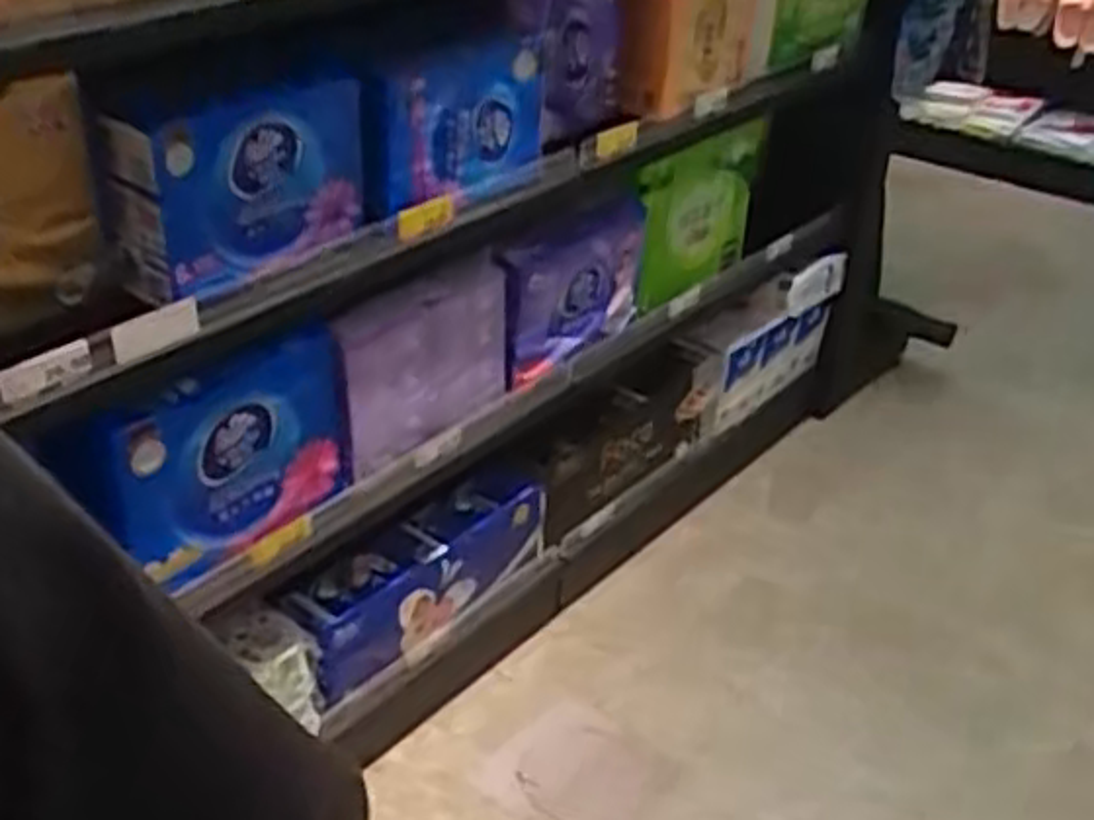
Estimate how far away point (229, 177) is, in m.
1.228
